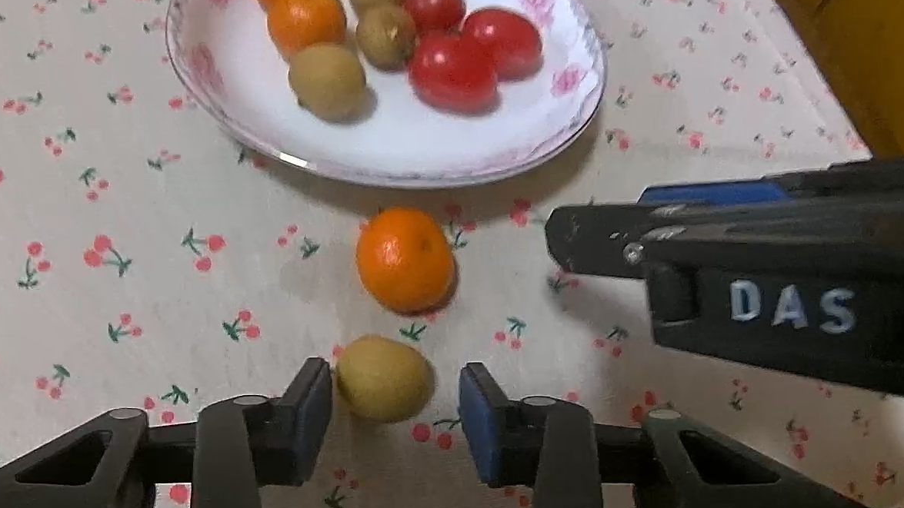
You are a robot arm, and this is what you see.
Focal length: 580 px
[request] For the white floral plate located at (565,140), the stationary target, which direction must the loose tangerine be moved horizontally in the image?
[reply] Right.
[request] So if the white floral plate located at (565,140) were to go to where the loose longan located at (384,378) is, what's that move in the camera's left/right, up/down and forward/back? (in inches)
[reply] 2.5in to the left / 3.0in down / 1.4in back.
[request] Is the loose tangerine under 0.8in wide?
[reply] No.
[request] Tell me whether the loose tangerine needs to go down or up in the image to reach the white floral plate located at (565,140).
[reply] Up.
